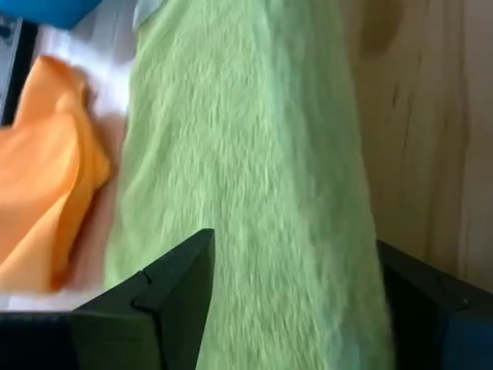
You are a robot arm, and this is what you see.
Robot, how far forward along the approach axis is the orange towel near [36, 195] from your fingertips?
0.14m.
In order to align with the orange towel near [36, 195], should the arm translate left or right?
Left.
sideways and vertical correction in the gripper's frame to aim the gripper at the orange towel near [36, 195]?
0.18m left, 0.04m down.
